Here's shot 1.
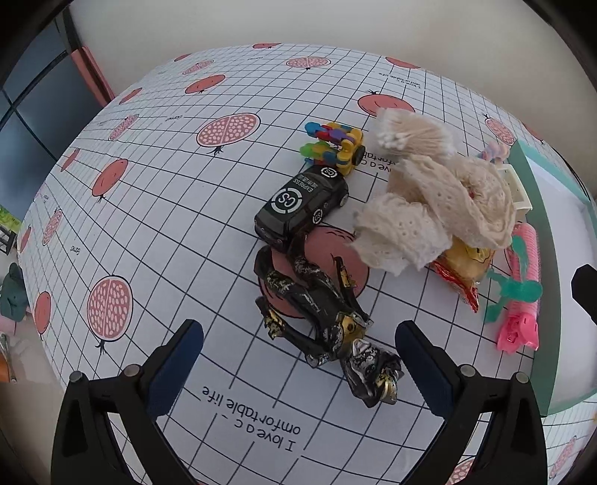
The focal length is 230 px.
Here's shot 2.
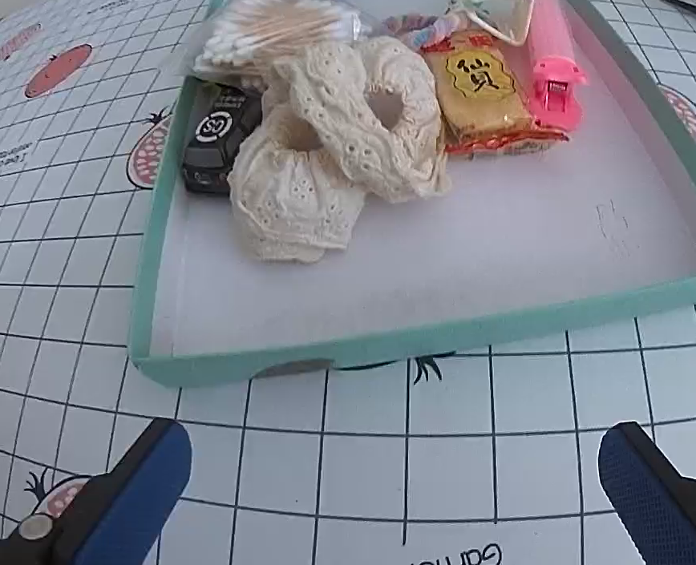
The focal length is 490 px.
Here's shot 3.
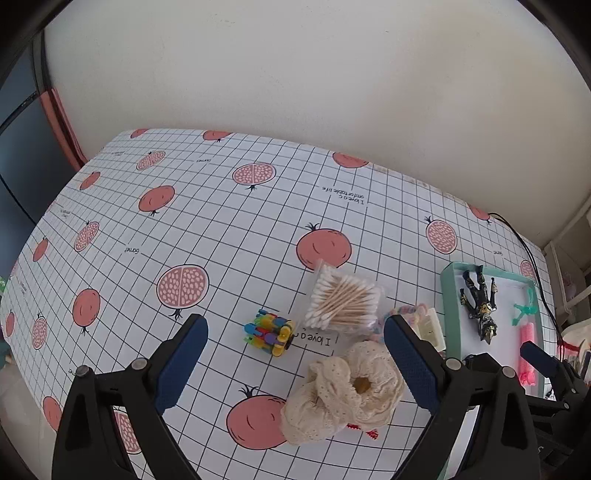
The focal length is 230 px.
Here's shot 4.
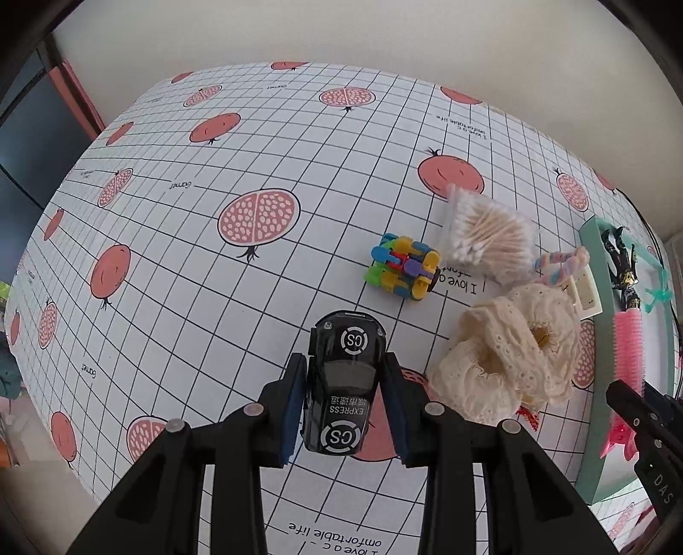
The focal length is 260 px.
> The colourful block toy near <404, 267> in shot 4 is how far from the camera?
5.9 inches.
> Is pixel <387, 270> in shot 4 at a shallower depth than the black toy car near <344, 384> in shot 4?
No.
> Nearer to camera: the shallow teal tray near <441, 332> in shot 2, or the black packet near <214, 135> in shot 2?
The shallow teal tray.
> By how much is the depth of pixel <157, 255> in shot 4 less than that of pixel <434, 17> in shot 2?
2.7 inches.
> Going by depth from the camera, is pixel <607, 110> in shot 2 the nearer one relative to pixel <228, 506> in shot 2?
No.
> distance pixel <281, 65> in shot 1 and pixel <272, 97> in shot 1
5.1 inches.
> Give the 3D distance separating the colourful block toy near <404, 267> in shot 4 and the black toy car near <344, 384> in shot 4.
3.2 inches.
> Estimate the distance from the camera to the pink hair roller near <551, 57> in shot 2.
8.2 inches.
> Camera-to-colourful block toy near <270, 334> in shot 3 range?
7.7 inches.
